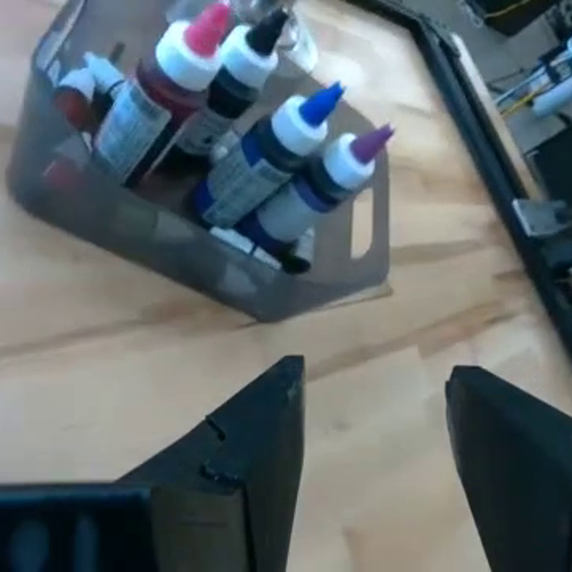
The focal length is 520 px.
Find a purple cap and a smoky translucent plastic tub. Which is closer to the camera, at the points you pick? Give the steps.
Purple cap: at (369, 143), depth ≈ 27.6 cm
Smoky translucent plastic tub: at (65, 191), depth ≈ 23.5 cm
Comparison: 23.5 < 27.6
Closer: smoky translucent plastic tub
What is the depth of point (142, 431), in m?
0.25
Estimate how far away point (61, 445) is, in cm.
22.1
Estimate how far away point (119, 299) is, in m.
0.27
